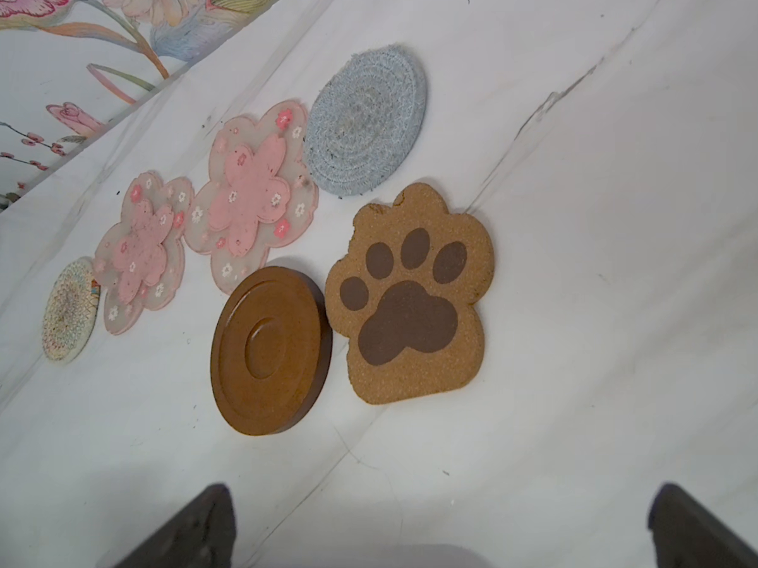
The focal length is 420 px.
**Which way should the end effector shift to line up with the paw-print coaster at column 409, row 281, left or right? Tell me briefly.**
The paw-print coaster at column 409, row 281 lies to the gripper's left.

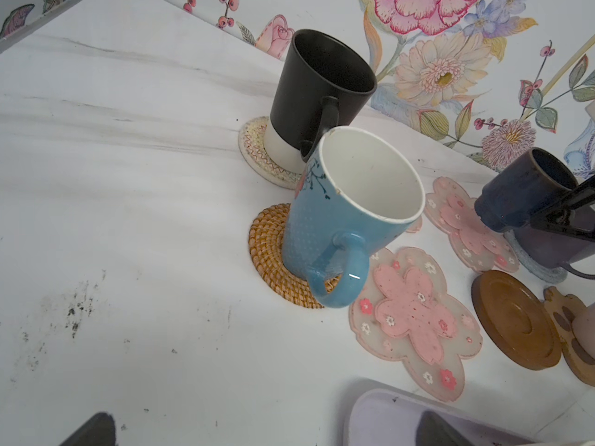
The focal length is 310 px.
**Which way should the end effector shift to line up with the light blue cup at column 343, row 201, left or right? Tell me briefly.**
The light blue cup at column 343, row 201 lies to the gripper's right.

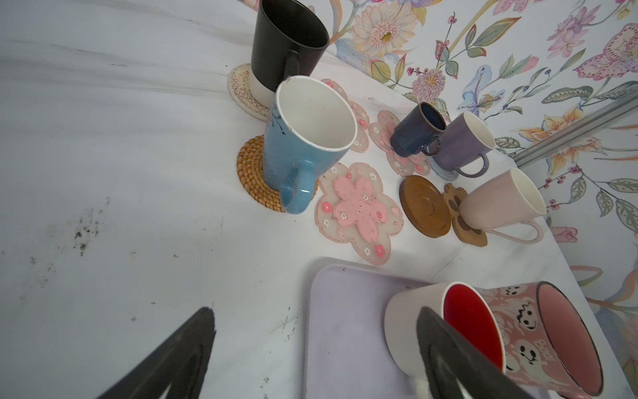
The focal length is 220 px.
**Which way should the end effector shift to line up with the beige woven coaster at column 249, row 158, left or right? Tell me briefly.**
The beige woven coaster at column 249, row 158 lies to the gripper's left.

